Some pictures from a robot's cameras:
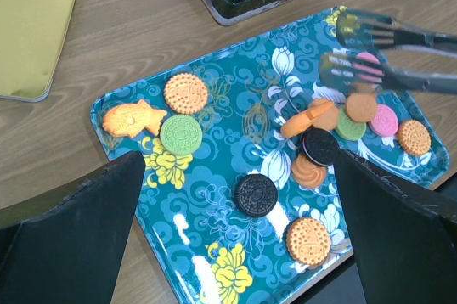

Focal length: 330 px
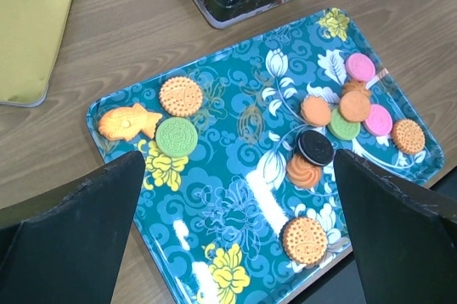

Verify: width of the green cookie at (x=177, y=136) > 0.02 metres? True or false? true
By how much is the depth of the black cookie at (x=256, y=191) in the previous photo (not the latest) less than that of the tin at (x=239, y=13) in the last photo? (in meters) 0.066 metres
